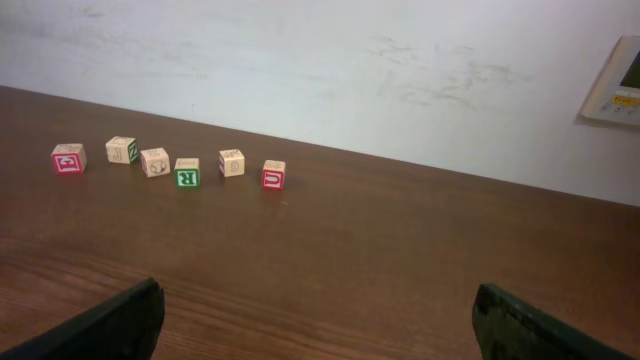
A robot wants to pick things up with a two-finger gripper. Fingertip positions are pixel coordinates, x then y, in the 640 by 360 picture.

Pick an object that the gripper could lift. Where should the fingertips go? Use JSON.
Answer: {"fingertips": [[260, 173], [286, 188]]}

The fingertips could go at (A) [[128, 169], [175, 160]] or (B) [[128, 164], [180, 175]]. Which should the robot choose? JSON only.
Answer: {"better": "A", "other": "blocked"}

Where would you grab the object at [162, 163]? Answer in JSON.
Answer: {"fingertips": [[126, 172], [182, 163]]}

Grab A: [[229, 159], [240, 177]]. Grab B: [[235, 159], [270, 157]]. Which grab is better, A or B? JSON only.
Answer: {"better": "A", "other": "misses"}

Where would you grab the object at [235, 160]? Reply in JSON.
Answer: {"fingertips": [[211, 167], [248, 164]]}

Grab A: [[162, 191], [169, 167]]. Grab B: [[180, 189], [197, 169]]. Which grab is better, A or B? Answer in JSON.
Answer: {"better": "B", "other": "slips"}

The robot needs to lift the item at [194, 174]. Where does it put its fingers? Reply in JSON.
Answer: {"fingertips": [[167, 178], [207, 178]]}

